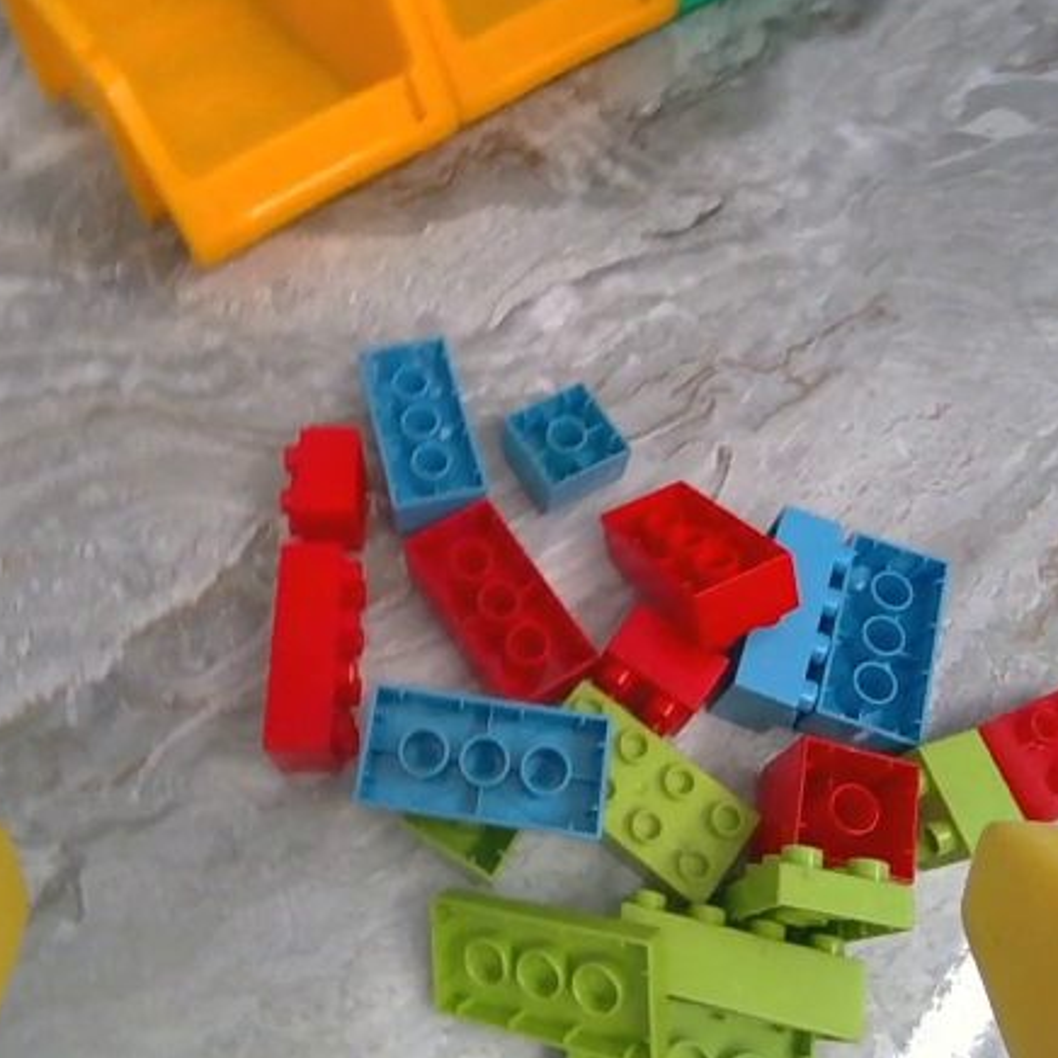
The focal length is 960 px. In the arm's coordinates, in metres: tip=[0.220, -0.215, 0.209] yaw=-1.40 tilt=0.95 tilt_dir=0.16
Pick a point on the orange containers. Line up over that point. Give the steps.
Orange containers: at (248, 83)
Spot straight below the gripper: (479, 981)
Error right in the image ≈ -0.105 m
Error up in the image ≈ 0.359 m
Image right, in the arm's axes = (cos(yaw), sin(yaw)) = (cos(-1.40), sin(-1.40)) = (0.170, -0.985)
Image up, in the arm's axes = (-sin(yaw), cos(yaw)) = (0.985, 0.170)
Move = error right * image right + error up * image up = -0.105 * (0.170, -0.985) + 0.359 * (0.985, 0.170) = (0.336, 0.164) m
New position = tip + move = (0.220, -0.215) + (0.336, 0.164) = (0.556, -0.051) m
Length of the move = sqrt(0.336^2 + 0.164^2) = 0.374 m
Lined up already (within 0.02 m)? 0.374 >= 0.02, so no
